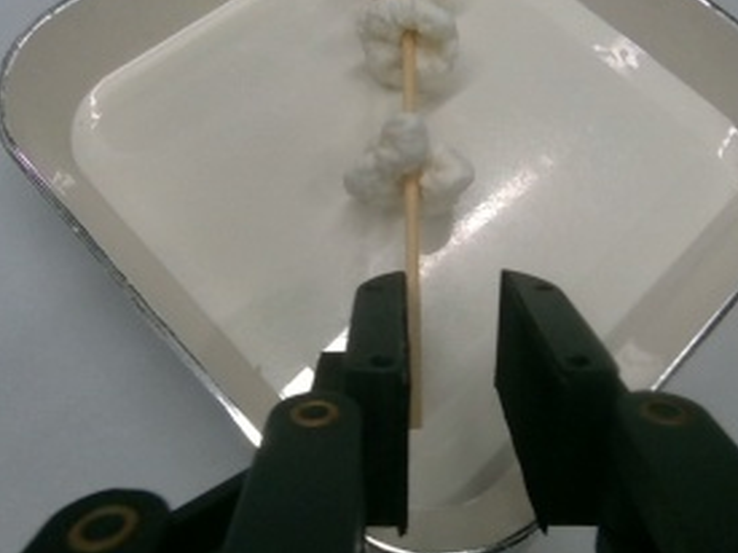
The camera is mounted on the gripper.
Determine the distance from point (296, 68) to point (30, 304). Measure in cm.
About 8.5 cm.

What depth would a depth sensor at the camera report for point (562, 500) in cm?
That's 7.1 cm.

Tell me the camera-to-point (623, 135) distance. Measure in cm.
14.8 cm from the camera.

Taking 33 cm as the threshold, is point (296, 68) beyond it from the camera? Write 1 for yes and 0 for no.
0

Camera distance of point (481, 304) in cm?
The camera is 13.0 cm from point (481, 304).

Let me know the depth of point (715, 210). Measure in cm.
It's about 14.1 cm away.

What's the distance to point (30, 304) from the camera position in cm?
Looks like 12.8 cm.

